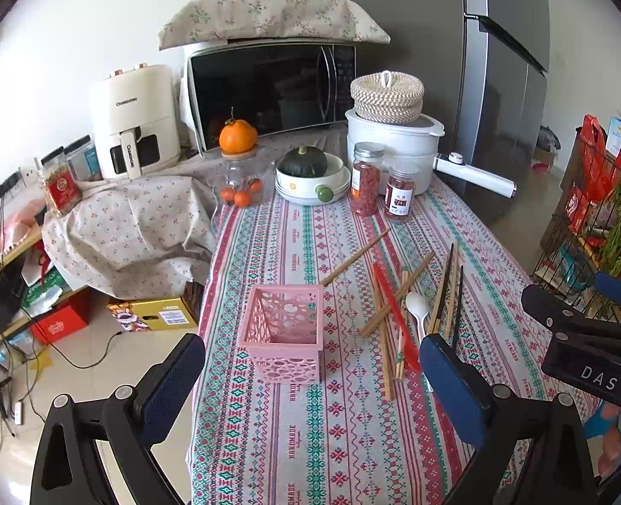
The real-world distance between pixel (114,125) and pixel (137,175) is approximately 15.2 cm.
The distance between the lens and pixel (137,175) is 49.8 cm.
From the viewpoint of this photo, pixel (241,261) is 45.7 cm away.
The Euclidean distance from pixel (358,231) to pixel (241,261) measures 23.0 cm.
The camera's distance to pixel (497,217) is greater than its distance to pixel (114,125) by 62.5 cm.
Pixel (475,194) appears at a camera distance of 75.2 cm.
